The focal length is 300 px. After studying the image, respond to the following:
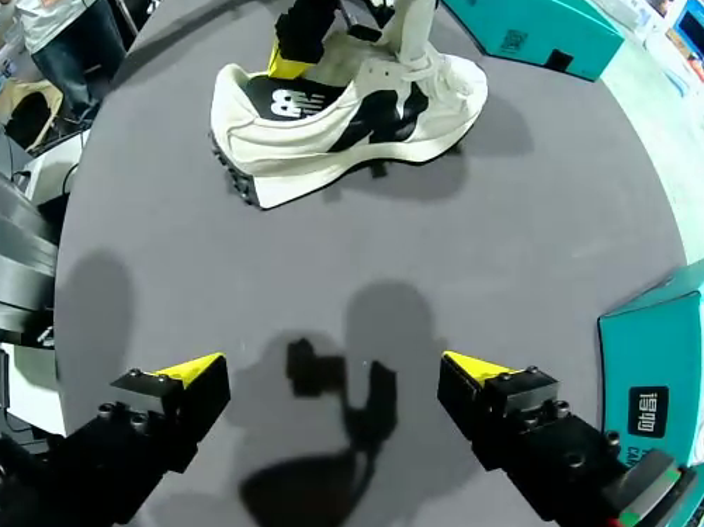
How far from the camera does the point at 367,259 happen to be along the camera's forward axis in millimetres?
251

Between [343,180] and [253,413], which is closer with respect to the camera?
[253,413]

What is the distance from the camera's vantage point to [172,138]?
0.278 m

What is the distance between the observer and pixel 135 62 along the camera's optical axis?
32.2cm

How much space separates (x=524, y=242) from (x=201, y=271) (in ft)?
1.010

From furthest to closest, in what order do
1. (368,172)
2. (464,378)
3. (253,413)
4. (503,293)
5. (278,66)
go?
(368,172) > (503,293) > (253,413) > (278,66) > (464,378)

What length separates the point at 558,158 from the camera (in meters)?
0.295

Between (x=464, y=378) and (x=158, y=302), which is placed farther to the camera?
(x=158, y=302)

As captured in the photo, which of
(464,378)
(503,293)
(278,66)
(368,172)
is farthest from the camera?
(368,172)

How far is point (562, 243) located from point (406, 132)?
20.5 cm

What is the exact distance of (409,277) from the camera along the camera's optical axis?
0.249 meters

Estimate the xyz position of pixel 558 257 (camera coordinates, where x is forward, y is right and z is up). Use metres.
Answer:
(0.259, 0.218, 0.004)

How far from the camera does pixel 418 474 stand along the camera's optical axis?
0.203 m

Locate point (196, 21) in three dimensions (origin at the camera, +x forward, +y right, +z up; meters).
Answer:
(0.354, -0.280, 0.444)

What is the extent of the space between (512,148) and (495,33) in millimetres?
209

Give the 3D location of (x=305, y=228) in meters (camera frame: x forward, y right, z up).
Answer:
(0.256, -0.040, 0.031)

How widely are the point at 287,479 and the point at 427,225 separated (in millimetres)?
255

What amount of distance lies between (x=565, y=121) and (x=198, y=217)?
492mm

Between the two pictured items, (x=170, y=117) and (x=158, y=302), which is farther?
(x=170, y=117)

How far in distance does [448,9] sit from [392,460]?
678mm

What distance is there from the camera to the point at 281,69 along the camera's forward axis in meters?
0.184

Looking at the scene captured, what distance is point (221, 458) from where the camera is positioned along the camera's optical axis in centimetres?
19.7

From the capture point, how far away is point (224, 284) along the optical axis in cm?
23.9
